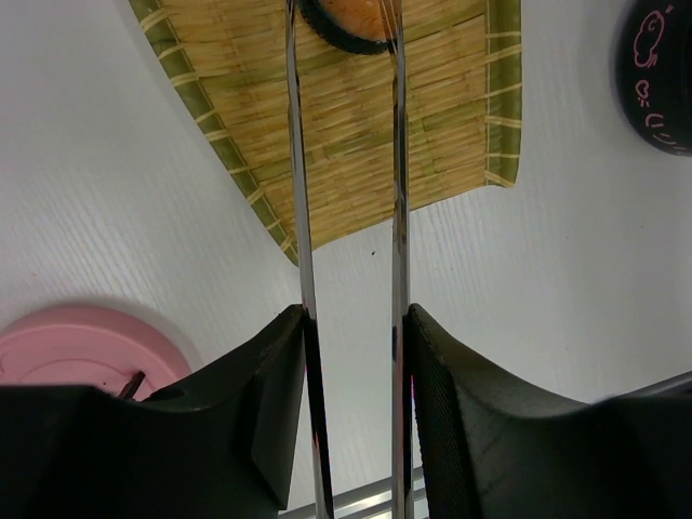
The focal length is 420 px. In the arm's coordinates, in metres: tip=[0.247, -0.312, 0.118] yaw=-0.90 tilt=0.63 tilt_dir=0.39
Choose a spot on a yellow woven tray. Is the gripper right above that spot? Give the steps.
Yellow woven tray: at (220, 51)
Where the gripper would land: (321, 246)
Offset right in the picture ≈ -0.046 m
Offset up in the picture ≈ 0.099 m
Picture right, in the arm's axes = (cos(yaw), sin(yaw)) = (cos(-0.90), sin(-0.90)) = (0.622, -0.783)
Picture up, in the arm's axes = (-sin(yaw), cos(yaw)) = (0.783, 0.622)
Move = offset right * picture right + offset up * picture up = -0.046 * (0.622, -0.783) + 0.099 * (0.783, 0.622) = (0.049, 0.098) m
Goal = tip + move = (0.247, -0.312) + (0.049, 0.098) = (0.296, -0.214) m
Length of the move = sqrt(0.049^2 + 0.098^2) = 0.110 m
Lined up (within 0.02 m)? 0.110 >= 0.02, so no
